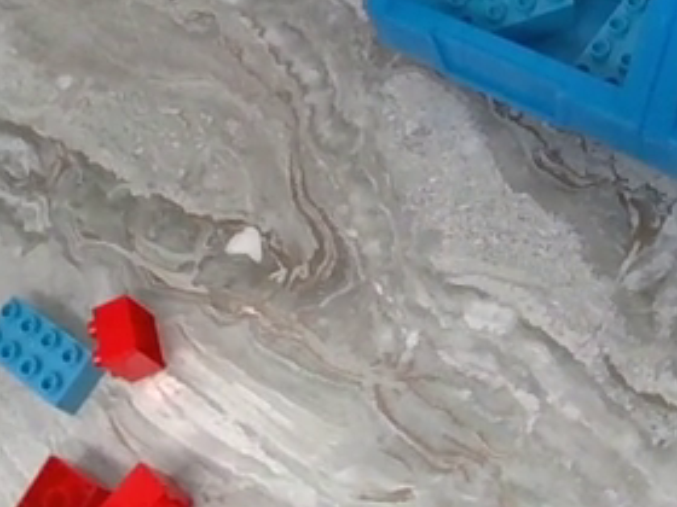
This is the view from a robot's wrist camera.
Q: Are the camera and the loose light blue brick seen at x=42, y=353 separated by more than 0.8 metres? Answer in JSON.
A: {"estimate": false}
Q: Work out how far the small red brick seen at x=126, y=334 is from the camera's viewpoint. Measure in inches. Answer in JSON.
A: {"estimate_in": 18.1}
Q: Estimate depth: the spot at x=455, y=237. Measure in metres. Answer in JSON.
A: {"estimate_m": 0.466}
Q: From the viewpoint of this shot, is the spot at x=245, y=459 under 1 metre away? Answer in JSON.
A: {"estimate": true}
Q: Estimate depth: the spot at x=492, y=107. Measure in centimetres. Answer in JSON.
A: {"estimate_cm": 48.9}
